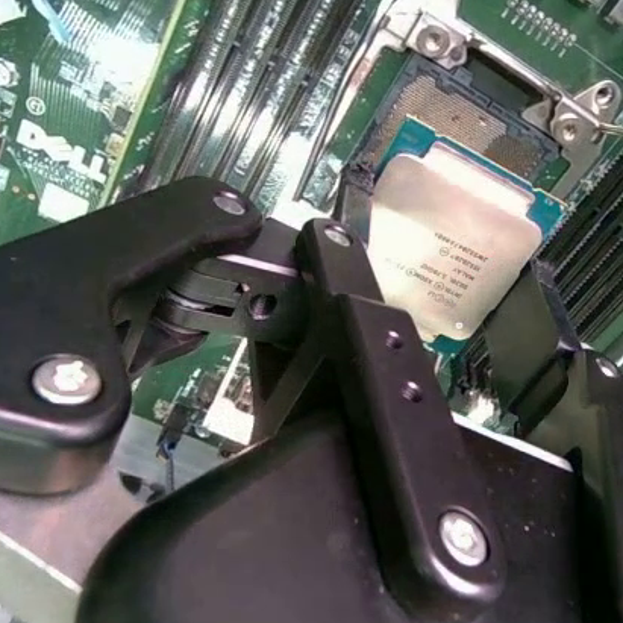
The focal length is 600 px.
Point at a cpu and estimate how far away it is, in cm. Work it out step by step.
Pixel: (452, 229)
Edges: (372, 197), (513, 282)
Span in pixels = √((513 - 372)² + (282 - 197)²) = 165 px
Physical span ≈ 4.3 cm
Distance from the camera = focal length · physical span / span in pixels = 600 · 4.3 / 165 = 15.6 cm
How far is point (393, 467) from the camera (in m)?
0.067
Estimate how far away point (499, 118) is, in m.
0.172
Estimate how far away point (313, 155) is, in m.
0.177
